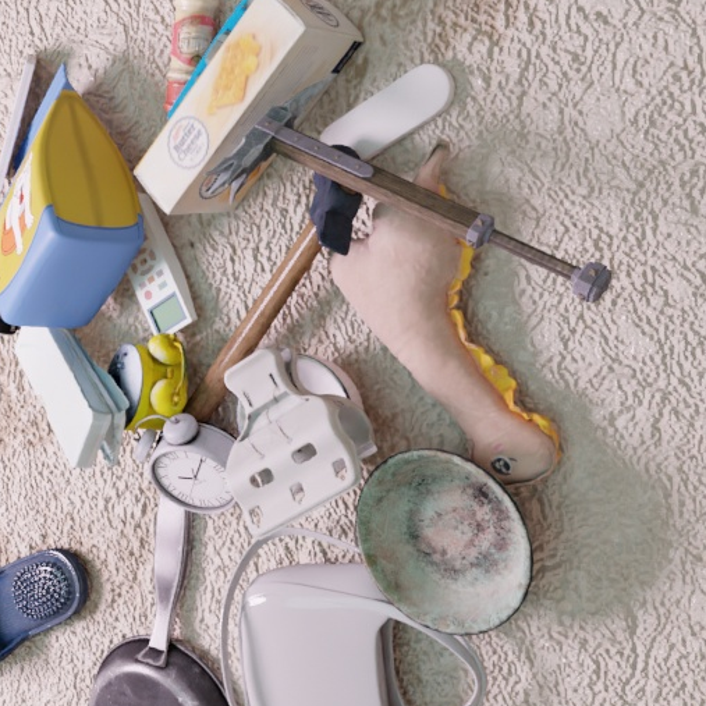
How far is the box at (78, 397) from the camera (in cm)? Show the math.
Endpoints: (45, 327), (112, 464)
True span ≈ 14.6 cm
Apparent span = √((112 − 45)² + (464 − 327)²) = 153 px
Focal length ≈ 1280 px
Distance from the camera = focal length × true span ÷ apparent span = 1280 × 14.6 ÷ 153 = 122.1 cm
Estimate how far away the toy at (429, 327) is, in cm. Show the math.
Endpoints: (369, 224), (558, 459)
True span ≈ 24.5 cm
Apparent span = √((558 − 369)² + (459 − 224)²) = 302 px
Distance from the camera = focal length × true span ÷ apparent span = 1280 × 24.5 ÷ 302 = 103.8 cm
